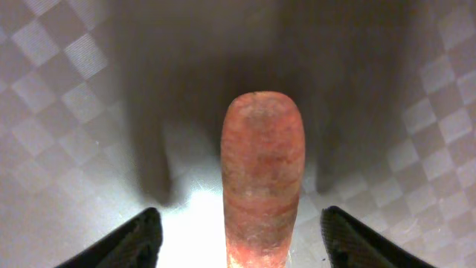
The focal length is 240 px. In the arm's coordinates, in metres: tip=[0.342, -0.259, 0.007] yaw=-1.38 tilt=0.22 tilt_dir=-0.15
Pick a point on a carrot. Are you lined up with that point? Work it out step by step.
Carrot: pixel (262, 179)
Going straight down, the gripper lands at: (237, 220)
Offset right in the picture ≈ 0.006 m
Offset up in the picture ≈ 0.025 m
Picture right, in the arm's axes = (cos(yaw), sin(yaw)) = (cos(-1.38), sin(-1.38)) = (0.190, -0.982)
Picture up, in the arm's axes = (-sin(yaw), cos(yaw)) = (0.982, 0.190)
Move = offset right × picture right + offset up × picture up = 0.006 × (0.190, -0.982) + 0.025 × (0.982, 0.190) = (0.026, -0.001) m
Target = tip + move = (0.342, -0.259) + (0.026, -0.001) = (0.368, -0.260) m
Length of the move = √(0.026² + (-0.001)²) = 0.026 m
Lined up (within 0.02 m)? 0.026 ≥ 0.02, so no
